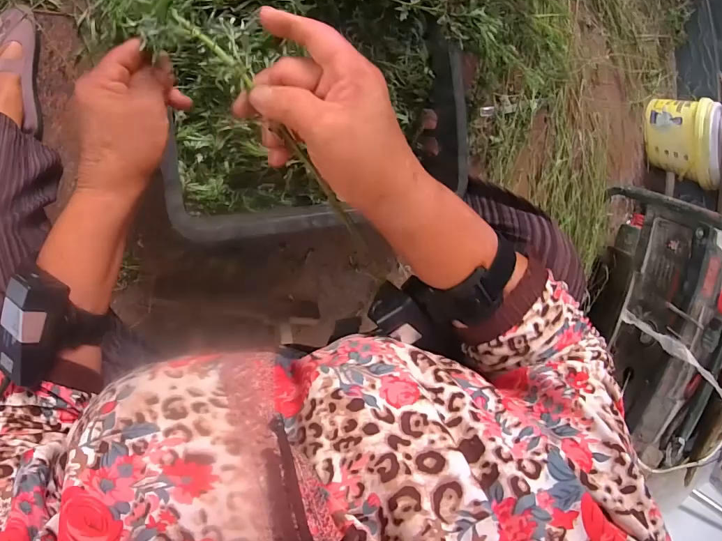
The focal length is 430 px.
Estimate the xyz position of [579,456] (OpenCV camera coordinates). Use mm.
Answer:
(135, 102, 212)

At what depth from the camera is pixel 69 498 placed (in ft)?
0.486

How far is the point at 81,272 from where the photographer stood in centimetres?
22.6

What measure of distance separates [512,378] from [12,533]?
33.1 cm

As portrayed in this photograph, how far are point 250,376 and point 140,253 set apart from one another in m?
0.492

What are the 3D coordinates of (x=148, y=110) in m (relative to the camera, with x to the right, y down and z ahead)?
(-0.123, -0.099, 0.225)

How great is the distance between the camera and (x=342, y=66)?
22.5 centimetres

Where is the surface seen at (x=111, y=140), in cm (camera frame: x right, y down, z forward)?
(-14.5, -8.0, 21.7)

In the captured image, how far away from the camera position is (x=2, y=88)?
0.395 metres

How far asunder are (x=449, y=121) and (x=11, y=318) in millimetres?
510

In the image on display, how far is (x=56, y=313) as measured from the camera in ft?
0.640

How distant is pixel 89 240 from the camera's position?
22.4 centimetres

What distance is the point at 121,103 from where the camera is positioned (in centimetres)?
21.6

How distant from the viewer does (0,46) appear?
0.400 meters

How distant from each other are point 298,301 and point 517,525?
25.09 inches

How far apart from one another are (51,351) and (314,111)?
0.213 meters

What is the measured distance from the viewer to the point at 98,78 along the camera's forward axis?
210 millimetres

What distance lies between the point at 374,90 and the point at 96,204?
180 millimetres
